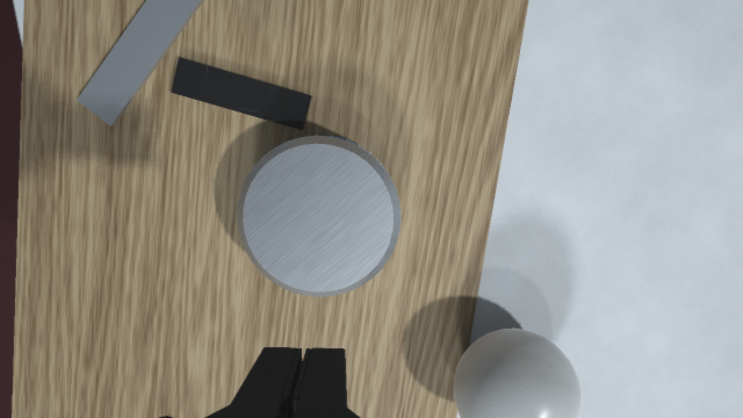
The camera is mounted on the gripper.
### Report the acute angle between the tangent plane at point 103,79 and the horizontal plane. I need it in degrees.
0

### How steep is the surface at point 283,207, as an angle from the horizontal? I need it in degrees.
0

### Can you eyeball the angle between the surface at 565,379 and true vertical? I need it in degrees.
38

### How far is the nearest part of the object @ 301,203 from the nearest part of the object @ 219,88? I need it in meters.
0.004

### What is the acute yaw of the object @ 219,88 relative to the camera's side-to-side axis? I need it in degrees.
16

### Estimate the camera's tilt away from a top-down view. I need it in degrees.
9

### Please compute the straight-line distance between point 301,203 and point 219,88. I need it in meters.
0.082

